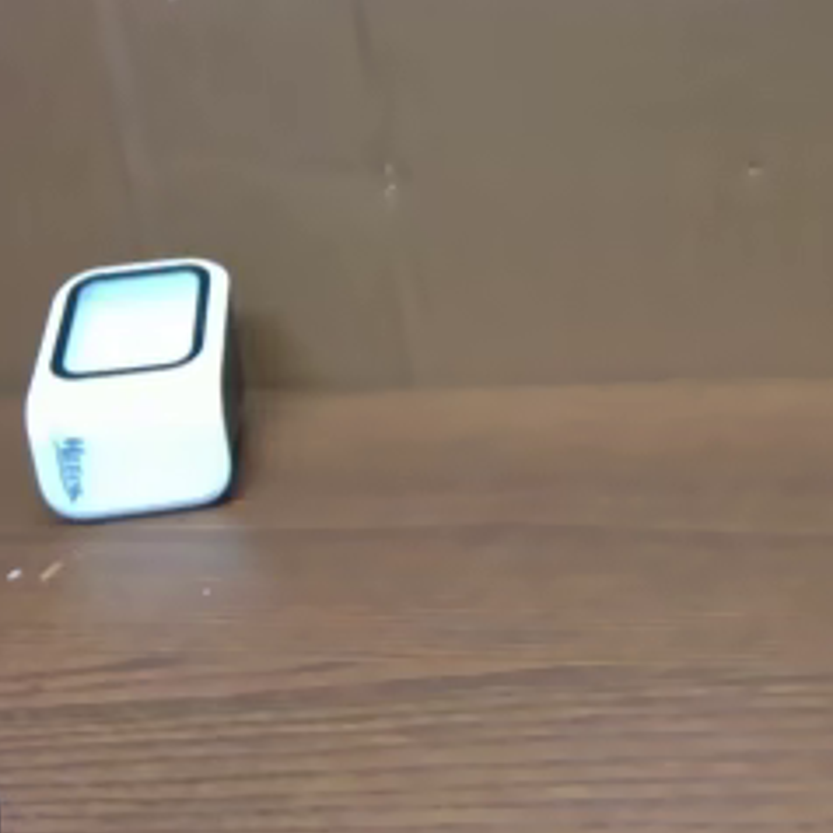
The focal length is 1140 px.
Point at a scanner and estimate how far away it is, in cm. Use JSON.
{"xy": [141, 383], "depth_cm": 51.7}
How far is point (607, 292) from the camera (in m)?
0.616
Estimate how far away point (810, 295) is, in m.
0.601
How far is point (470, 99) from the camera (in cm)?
58.1
